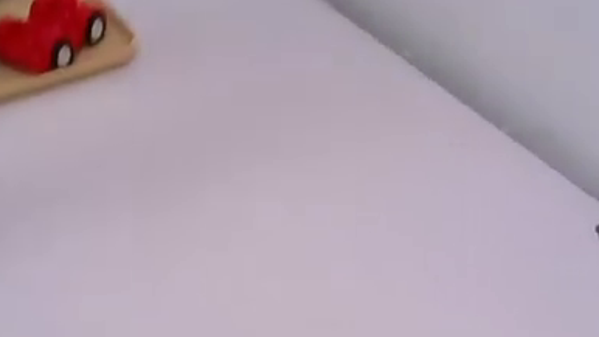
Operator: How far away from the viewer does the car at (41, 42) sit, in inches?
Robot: 18.7
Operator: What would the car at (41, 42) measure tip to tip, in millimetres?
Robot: 91
